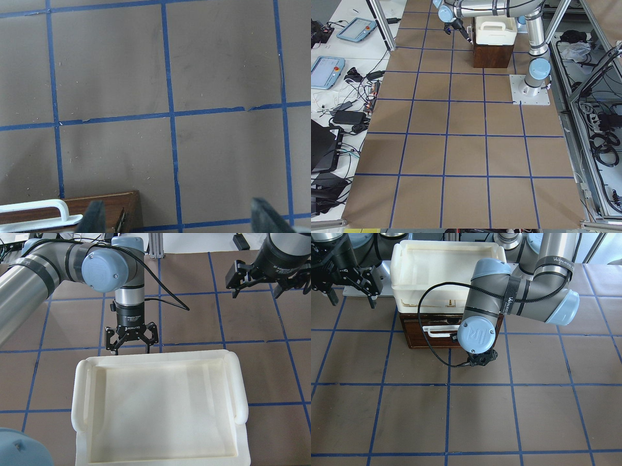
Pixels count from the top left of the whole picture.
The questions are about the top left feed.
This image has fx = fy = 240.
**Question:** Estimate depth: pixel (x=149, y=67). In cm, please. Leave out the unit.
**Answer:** 50.7

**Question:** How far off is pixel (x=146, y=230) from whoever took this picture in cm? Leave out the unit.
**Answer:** 50.8

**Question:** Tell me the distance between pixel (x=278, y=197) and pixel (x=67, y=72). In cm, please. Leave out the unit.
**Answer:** 51.8

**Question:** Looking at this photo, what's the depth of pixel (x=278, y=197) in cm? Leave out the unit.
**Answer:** 50.6

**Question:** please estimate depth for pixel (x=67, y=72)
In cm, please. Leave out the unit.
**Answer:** 50.8

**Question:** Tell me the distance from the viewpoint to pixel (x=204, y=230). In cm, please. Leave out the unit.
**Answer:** 50.8

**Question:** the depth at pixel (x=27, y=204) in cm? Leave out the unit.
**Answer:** 38.3

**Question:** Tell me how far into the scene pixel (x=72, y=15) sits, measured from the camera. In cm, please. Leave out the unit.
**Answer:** 50.7

